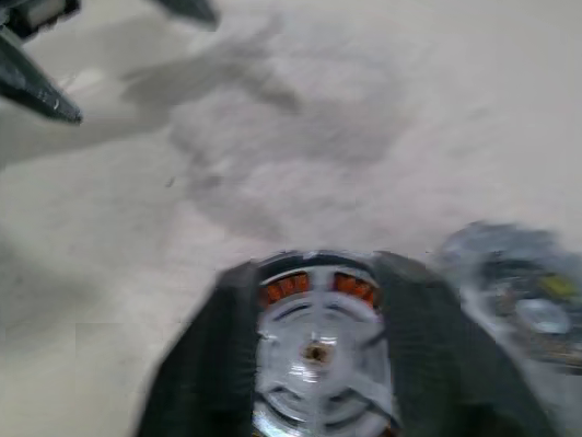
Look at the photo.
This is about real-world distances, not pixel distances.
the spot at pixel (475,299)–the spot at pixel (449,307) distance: 97 mm
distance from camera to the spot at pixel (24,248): 214 mm
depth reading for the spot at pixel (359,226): 208 mm
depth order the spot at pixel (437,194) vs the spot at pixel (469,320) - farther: the spot at pixel (437,194)
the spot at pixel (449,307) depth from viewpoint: 75 mm
